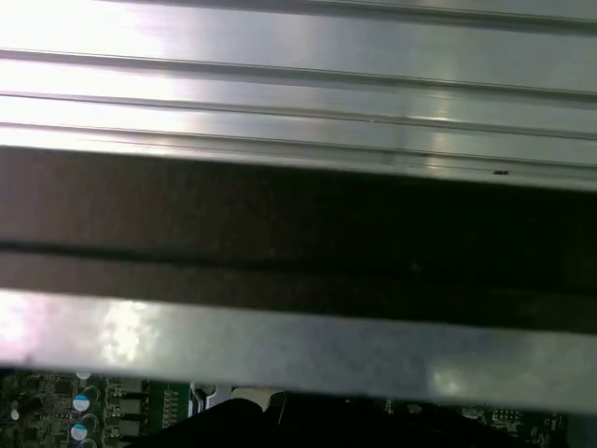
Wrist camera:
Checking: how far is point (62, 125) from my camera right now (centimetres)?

21.1 cm

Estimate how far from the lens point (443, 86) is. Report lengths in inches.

8.1 in

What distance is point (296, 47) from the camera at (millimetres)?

204 mm

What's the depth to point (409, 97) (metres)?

0.206 m

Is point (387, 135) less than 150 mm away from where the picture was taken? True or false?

false

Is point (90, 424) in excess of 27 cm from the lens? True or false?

false

